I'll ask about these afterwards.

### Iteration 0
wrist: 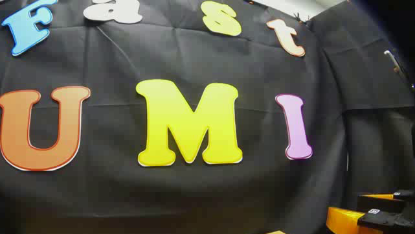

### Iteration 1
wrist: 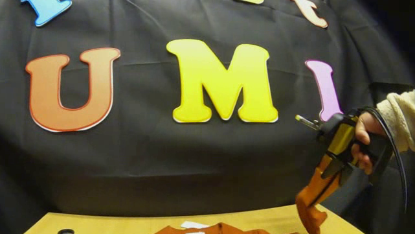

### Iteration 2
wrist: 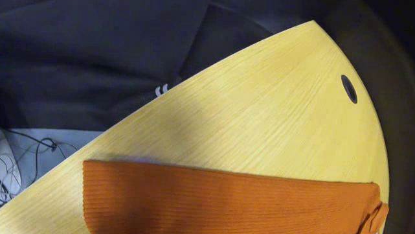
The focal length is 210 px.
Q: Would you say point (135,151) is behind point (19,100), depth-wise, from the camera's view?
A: No.
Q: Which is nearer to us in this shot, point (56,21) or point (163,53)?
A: Point (56,21).
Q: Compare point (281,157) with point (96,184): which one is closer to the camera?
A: Point (96,184).
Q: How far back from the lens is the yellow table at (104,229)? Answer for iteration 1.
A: 45.9 centimeters.
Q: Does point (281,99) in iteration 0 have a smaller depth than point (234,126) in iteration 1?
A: No.
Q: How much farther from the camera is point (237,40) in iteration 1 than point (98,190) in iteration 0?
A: 20.2 centimeters.
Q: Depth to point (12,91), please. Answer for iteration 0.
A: 44.6 centimeters.
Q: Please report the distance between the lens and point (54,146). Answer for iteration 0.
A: 45.5 centimeters.
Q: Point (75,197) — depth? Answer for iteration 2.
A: 10.2 centimeters.
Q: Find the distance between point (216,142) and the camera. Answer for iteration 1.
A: 59.2 centimeters.
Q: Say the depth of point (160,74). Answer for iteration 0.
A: 65.3 centimeters.
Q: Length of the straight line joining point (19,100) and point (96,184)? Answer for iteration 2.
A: 81.2 centimeters.
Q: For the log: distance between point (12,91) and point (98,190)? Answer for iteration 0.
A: 47.6 centimeters.
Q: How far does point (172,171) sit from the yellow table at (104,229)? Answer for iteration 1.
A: 28.8 centimeters.
